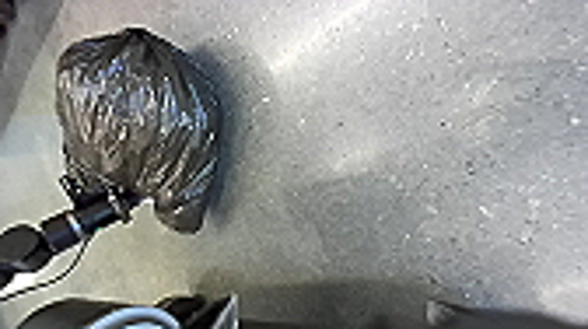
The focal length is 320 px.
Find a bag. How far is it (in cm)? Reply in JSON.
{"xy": [141, 110], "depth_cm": 45.4}
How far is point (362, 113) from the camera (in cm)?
42.0
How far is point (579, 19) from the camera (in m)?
0.285
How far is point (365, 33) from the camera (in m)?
0.395
